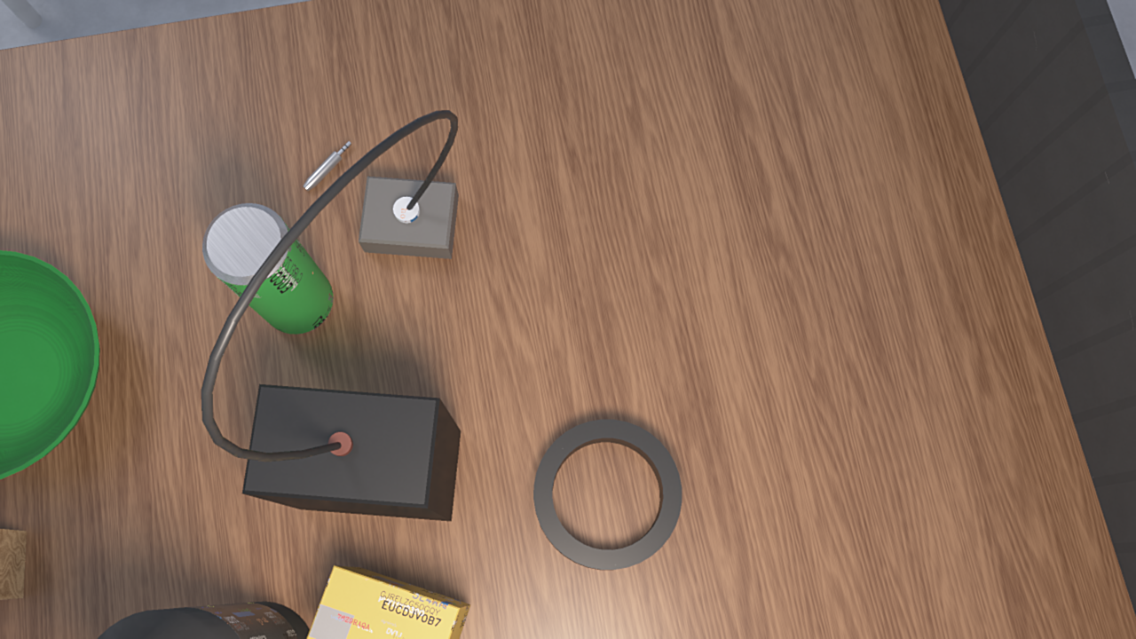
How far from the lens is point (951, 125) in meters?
0.777

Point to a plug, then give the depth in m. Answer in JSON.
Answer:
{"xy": [325, 168], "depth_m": 0.753}

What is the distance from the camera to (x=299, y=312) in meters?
0.681

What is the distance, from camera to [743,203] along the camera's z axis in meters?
0.758

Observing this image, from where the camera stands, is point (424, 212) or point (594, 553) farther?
point (424, 212)

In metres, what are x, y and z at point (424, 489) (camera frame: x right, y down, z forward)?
(-0.082, 0.097, 0.565)

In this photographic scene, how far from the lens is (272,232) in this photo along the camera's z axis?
0.606 m

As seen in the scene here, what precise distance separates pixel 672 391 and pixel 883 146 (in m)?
0.258

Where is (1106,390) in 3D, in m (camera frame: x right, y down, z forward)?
(0.364, 0.048, 0.671)

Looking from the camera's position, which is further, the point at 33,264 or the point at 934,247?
the point at 934,247

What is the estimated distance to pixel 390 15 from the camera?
79.6 cm

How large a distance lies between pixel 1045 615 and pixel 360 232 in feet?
1.807

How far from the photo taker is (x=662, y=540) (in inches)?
26.39

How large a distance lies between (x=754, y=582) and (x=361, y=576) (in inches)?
10.62

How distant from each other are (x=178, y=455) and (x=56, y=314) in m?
0.138

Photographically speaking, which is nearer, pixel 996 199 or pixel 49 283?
pixel 49 283

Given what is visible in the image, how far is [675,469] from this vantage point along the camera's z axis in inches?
26.87

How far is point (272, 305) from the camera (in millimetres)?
649
